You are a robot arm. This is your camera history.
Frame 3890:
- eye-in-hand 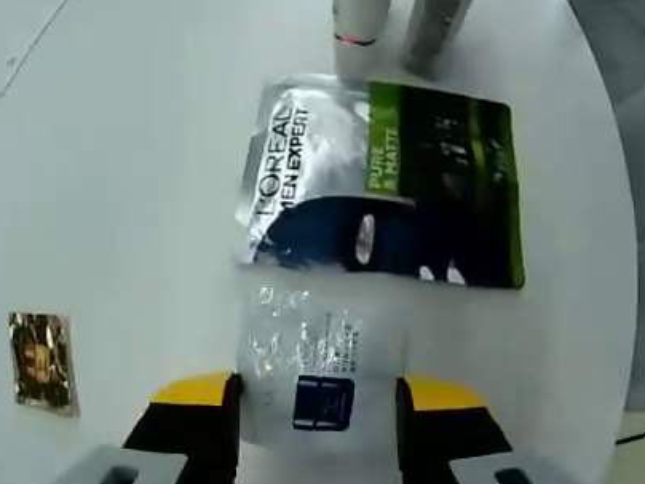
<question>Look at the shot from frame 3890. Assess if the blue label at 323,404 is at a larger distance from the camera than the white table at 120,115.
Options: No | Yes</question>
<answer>No</answer>
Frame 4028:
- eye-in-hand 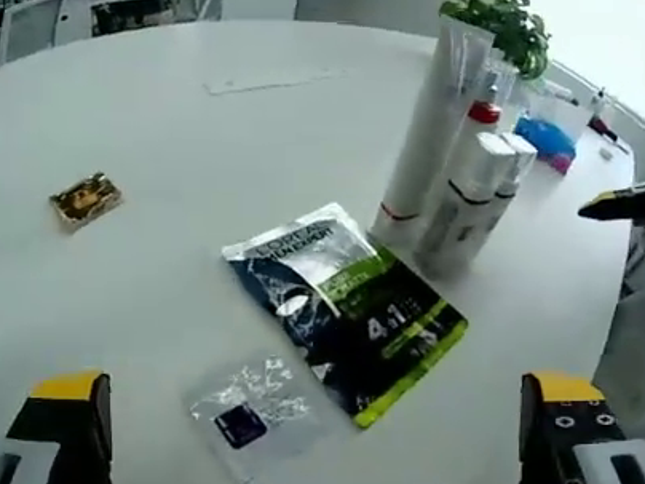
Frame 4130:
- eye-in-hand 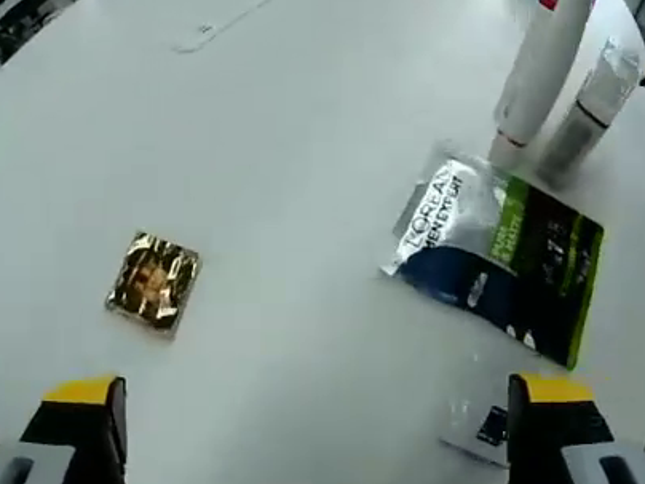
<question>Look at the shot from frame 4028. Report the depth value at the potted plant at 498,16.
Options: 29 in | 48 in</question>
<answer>29 in</answer>
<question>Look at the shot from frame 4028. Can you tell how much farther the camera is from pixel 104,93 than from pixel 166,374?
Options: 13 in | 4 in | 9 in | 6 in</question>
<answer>9 in</answer>
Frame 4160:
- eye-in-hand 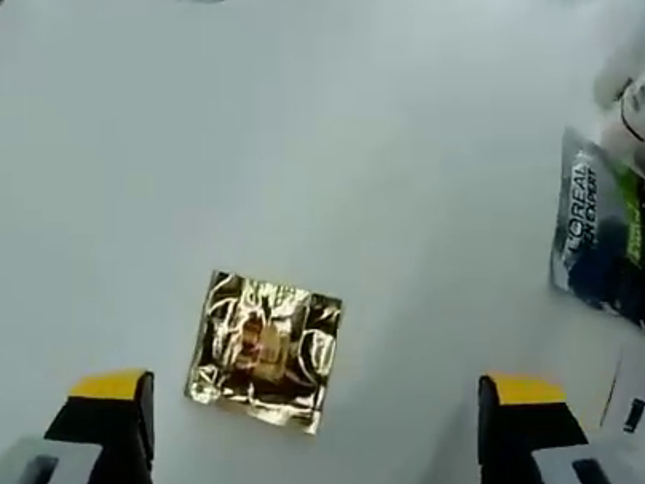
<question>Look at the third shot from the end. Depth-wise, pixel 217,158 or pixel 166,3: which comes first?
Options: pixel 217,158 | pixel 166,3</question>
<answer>pixel 217,158</answer>
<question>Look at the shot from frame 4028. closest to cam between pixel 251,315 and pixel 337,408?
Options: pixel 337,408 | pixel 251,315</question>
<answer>pixel 337,408</answer>
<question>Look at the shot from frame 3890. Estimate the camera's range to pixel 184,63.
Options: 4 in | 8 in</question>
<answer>8 in</answer>
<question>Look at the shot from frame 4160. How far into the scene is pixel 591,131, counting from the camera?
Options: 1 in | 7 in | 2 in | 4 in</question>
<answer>7 in</answer>
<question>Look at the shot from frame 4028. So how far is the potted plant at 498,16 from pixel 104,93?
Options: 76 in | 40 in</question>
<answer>40 in</answer>
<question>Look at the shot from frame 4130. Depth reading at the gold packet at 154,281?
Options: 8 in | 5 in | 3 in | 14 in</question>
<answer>8 in</answer>
